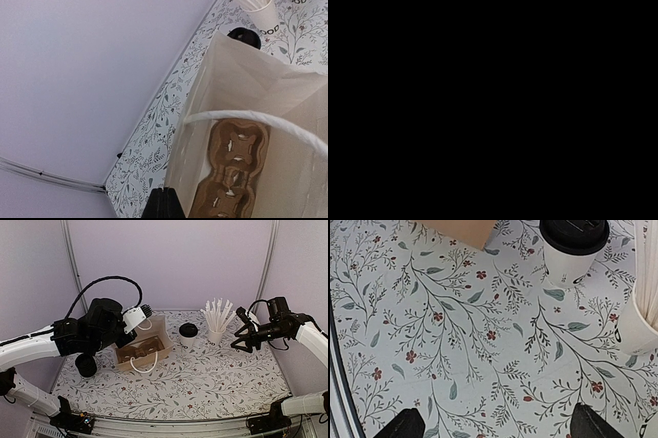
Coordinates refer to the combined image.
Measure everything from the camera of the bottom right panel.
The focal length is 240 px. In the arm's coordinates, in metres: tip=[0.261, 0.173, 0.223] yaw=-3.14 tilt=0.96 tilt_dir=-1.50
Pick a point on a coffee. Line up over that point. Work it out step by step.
Coffee: at (570, 251)
Where the gripper would land: (511, 421)
Offset right in the picture ~ 0.080 m
Offset up in the picture ~ 0.173 m
Picture right, in the arm's axes = (cos(yaw), sin(yaw)) = (cos(-3.14), sin(-3.14)) = (-1.000, -0.002)
Picture up, in the arm's axes = (-sin(yaw), cos(yaw)) = (0.002, -1.000)
Move = offset right * picture right + offset up * picture up = 0.080 * (-1.000, -0.002) + 0.173 * (0.002, -1.000) = (-0.080, -0.173) m
Goal = tip + move = (0.261, 0.173) + (-0.080, -0.173) = (0.181, 0.000) m
Distance to move = sqrt((-0.080)**2 + (-0.173)**2) = 0.191 m
Lined up before moving (within 0.02 m)? 0.191 >= 0.02, so no
